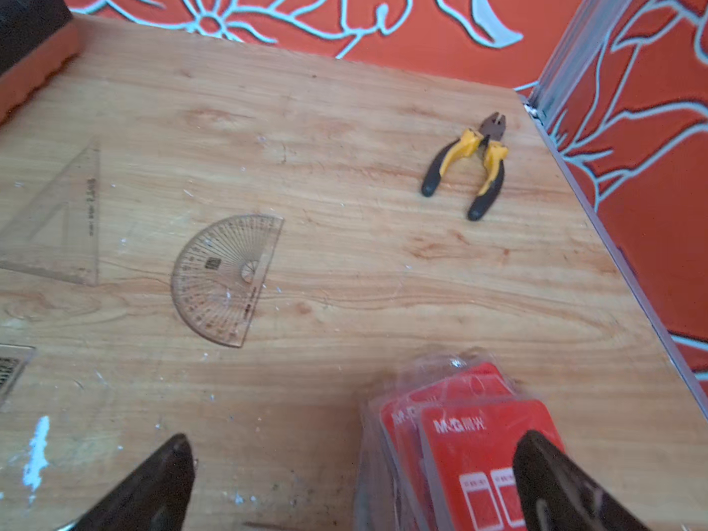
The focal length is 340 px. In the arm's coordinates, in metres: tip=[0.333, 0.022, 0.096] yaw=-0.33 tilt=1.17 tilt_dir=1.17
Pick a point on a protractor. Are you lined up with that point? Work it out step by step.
Protractor: pixel (224, 259)
Where the gripper would land, going straight down: (326, 494)
Offset right in the image ≈ -0.077 m
Offset up in the image ≈ 0.120 m
Image right, in the arm's axes = (cos(yaw), sin(yaw)) = (cos(-0.33), sin(-0.33)) = (0.946, -0.324)
Image up, in the arm's axes = (-sin(yaw), cos(yaw)) = (0.324, 0.946)
Move = offset right × image right + offset up × image up = -0.077 × (0.946, -0.324) + 0.120 × (0.324, 0.946) = (-0.034, 0.138) m
Goal = tip + move = (0.333, 0.022) + (-0.034, 0.138) = (0.299, 0.160) m
Length of the move = √((-0.034)² + 0.138²) = 0.142 m
Lined up (within 0.02 m)? 0.142 ≥ 0.02, so no
